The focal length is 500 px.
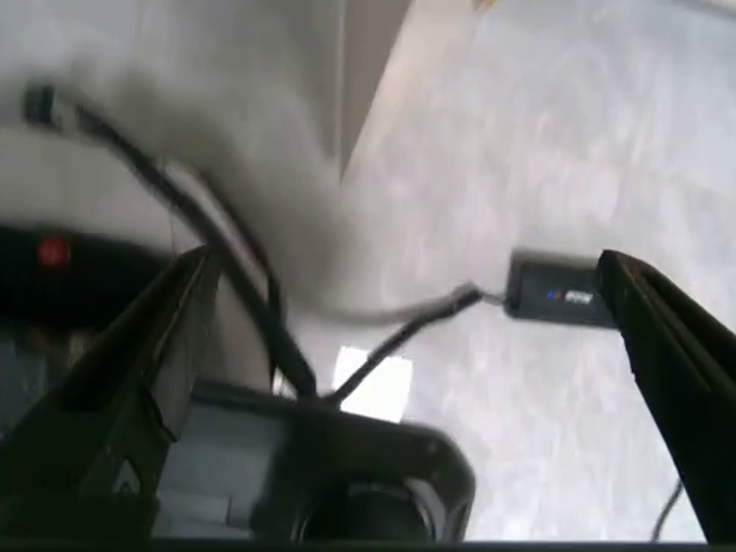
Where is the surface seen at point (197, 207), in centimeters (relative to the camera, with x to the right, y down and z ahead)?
(-17.5, -7.0, 51.0)

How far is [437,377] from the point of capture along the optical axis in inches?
31.45

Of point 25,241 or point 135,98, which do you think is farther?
point 135,98

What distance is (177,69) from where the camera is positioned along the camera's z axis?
2.401 feet

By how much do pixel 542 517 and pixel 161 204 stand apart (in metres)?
0.768

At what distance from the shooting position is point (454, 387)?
80.2 centimetres

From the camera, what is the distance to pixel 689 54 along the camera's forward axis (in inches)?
31.27

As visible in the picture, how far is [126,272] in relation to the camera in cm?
51.3

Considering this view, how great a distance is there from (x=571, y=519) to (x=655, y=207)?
538 mm

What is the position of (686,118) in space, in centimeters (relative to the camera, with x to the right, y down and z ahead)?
(51.5, -25.5, 79.3)

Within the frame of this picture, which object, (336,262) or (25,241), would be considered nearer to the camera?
(25,241)

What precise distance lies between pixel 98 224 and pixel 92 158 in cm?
6.6

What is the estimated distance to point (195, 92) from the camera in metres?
0.736

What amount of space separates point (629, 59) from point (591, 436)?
61.6 centimetres

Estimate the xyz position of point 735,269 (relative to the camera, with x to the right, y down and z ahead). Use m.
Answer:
(0.610, -0.011, 0.812)

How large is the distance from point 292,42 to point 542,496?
83.0cm

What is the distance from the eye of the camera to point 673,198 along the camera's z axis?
2.617ft

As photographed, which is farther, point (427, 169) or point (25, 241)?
point (427, 169)

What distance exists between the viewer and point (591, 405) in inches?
32.05

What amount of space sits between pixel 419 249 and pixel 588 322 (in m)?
0.281

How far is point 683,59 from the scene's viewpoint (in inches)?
31.18
